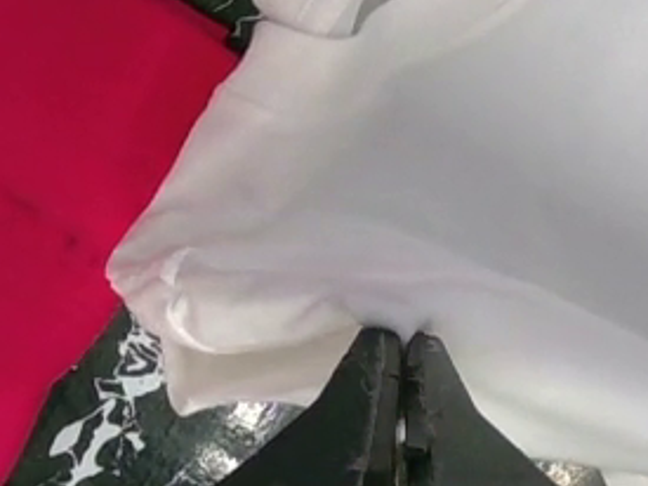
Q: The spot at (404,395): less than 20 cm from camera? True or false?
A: True.
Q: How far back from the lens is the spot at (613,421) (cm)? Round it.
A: 21 cm.
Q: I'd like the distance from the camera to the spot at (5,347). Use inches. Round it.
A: 12 in.
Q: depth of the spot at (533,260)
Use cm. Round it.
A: 30 cm.
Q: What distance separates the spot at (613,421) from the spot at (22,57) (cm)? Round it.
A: 19 cm.
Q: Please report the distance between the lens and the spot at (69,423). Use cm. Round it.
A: 33 cm.
